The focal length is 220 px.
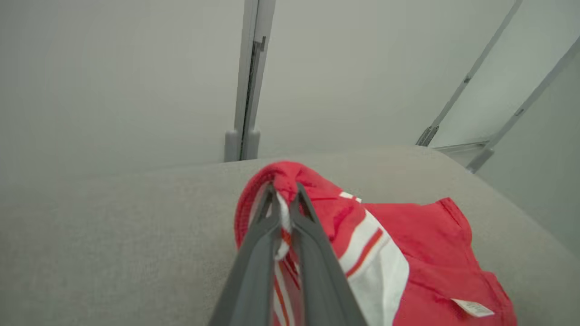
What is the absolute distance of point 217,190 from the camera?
317 mm

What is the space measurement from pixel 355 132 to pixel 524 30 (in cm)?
79.7

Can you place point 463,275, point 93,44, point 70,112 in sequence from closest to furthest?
point 463,275 → point 93,44 → point 70,112

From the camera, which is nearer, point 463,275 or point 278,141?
point 463,275

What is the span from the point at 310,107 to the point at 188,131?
1.250 feet

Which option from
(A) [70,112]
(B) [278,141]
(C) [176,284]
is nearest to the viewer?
(C) [176,284]

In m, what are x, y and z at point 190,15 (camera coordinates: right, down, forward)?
(-0.202, -0.319, 0.440)

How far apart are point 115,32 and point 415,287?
64.0 cm

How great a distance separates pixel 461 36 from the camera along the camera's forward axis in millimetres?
815

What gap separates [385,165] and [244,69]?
0.416 m

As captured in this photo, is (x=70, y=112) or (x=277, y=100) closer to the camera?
(x=70, y=112)

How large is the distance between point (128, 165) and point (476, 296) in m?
0.758

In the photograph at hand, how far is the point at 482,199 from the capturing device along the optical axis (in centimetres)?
47.9

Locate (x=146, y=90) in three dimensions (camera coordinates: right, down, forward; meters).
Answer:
(-0.323, -0.186, 0.493)

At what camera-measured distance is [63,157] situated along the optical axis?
1.644 feet

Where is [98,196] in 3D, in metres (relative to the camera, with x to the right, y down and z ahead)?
(-0.237, 0.030, 0.267)

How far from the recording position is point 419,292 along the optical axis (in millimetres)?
249

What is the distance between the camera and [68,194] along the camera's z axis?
0.259 meters

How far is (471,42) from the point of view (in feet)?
2.835

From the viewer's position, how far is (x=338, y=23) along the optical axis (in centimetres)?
58.5

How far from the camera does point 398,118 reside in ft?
3.269

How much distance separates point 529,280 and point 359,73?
2.156 feet

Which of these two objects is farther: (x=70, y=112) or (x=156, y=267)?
(x=70, y=112)
